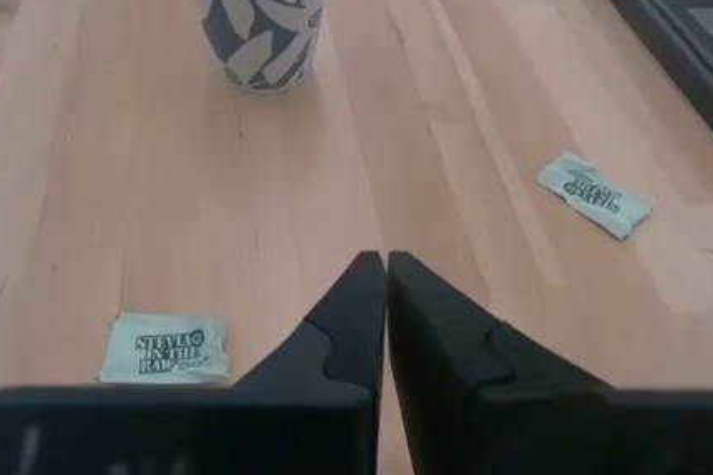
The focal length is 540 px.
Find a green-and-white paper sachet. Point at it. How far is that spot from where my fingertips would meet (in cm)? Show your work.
Where the fingertips would meet: at (382, 294), depth ≈ 10.9 cm
Green-and-white paper sachet: at (571, 177), depth ≈ 33.5 cm
Forward = object depth − fingertip depth = 33.5 − 10.9 = 22.6 cm
Right of the fingertips ≈ 13.9 cm
Down from the fingertips ≈ -3.4 cm
Total distance = √(forward² + right² + down²) = √(22.6² + 13.9² + (-3.4)²) = 26.7 cm
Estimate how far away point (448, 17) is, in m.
0.43
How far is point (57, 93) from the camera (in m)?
0.36
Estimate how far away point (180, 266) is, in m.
0.28
